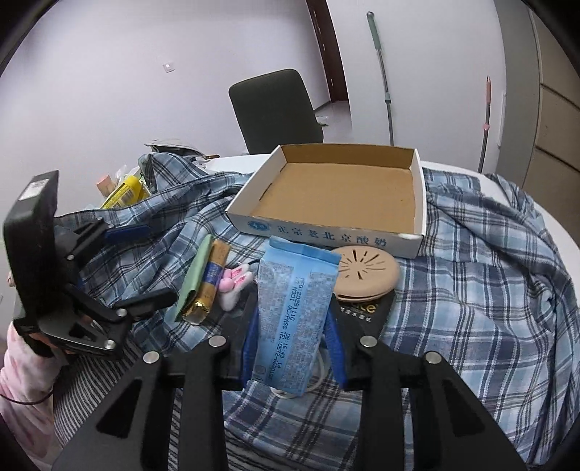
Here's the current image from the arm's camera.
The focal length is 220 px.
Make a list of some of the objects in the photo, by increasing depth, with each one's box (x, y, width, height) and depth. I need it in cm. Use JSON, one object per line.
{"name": "white cable", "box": [270, 350, 57, 49], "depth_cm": 15.2}
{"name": "beige round case", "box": [333, 246, 67, 57], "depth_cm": 18.5}
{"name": "green packet", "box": [175, 234, 39, 87], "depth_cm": 19.8}
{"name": "pink white bunny toy", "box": [217, 264, 37, 48], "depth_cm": 22.1}
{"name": "white cardboard box", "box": [226, 144, 201, 114], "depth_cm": 31.4}
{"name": "yellow bottle", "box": [102, 176, 40, 33], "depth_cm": 32.2}
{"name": "dark office chair", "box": [229, 69, 94, 85], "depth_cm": 91.7}

